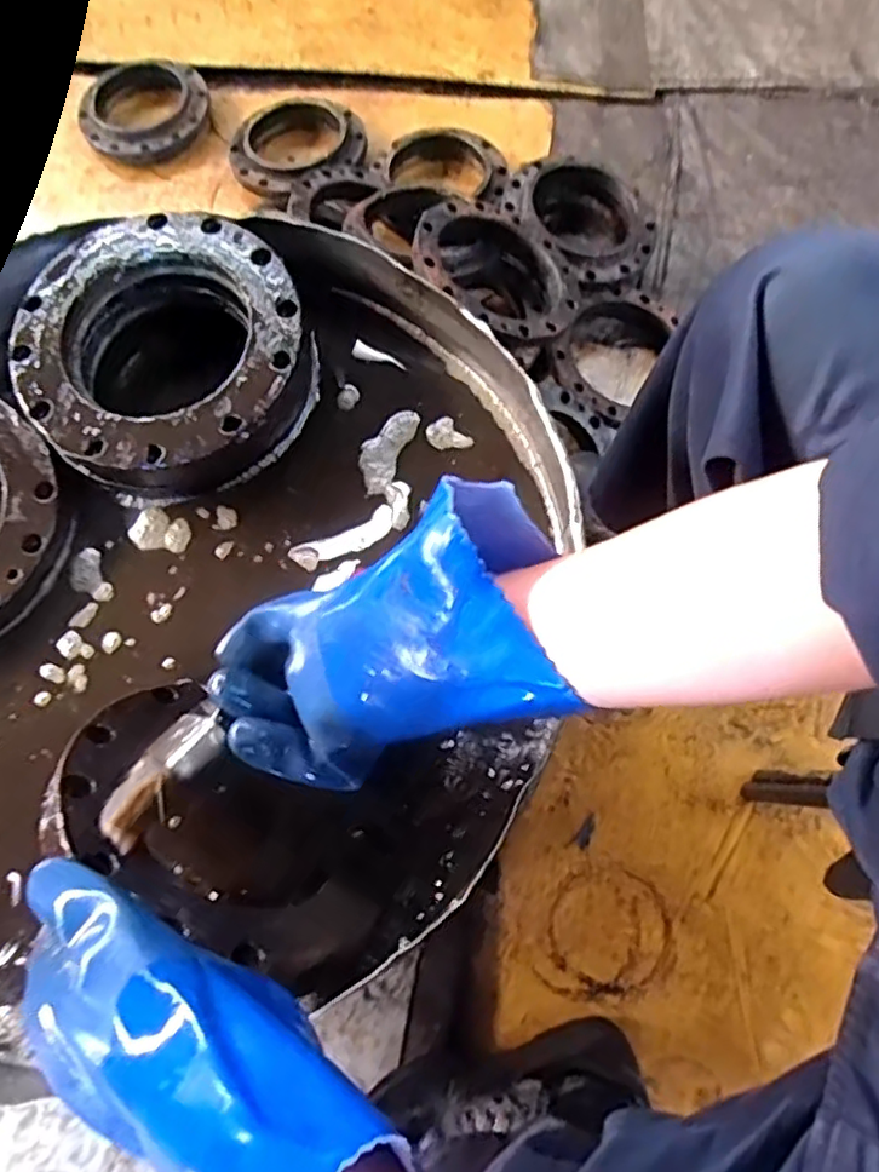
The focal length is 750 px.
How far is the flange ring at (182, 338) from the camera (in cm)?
55.2
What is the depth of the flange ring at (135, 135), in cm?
120.5
